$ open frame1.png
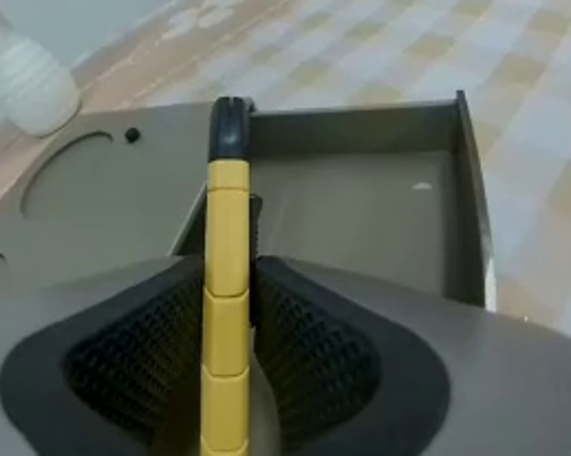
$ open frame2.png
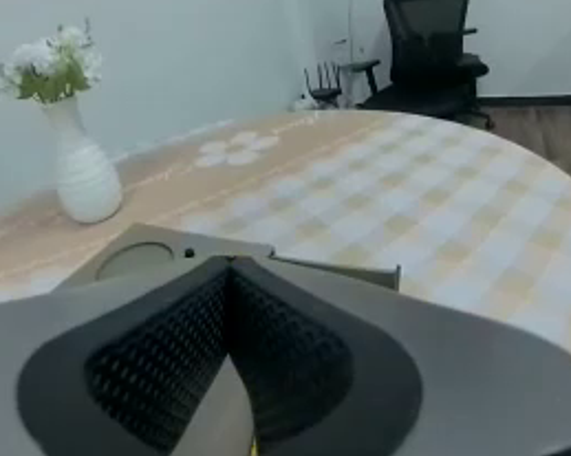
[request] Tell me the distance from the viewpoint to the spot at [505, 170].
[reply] About 420 millimetres
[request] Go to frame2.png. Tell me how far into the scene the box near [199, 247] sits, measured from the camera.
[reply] About 334 millimetres
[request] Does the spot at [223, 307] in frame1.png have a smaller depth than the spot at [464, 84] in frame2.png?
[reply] Yep
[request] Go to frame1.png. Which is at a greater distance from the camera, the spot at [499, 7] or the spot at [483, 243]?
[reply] The spot at [499, 7]
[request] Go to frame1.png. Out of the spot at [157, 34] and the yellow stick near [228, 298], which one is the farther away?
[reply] The spot at [157, 34]
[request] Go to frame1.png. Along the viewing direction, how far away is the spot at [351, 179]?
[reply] About 183 millimetres
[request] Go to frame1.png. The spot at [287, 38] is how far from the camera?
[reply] About 305 millimetres
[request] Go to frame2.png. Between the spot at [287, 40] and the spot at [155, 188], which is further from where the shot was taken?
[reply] The spot at [287, 40]
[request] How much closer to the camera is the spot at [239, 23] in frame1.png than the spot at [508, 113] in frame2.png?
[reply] 1851 millimetres
